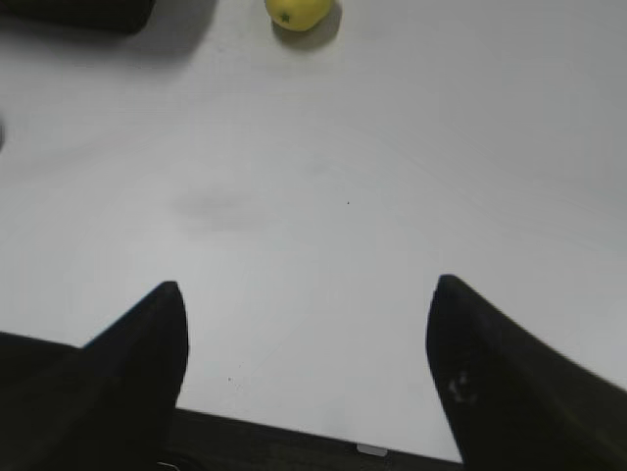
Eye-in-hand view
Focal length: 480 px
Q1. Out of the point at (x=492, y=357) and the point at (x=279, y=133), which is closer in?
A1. The point at (x=492, y=357)

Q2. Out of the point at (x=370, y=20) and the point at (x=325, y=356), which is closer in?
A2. The point at (x=325, y=356)

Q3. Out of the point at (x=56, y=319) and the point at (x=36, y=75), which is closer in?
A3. The point at (x=56, y=319)

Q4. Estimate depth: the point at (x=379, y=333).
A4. 33.1cm

